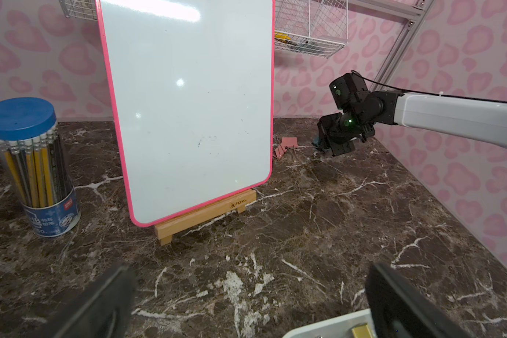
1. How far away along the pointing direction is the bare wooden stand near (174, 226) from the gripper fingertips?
22.6 centimeters
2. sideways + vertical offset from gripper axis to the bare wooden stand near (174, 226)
left by 12.1 centimeters and down by 21.1 centimeters
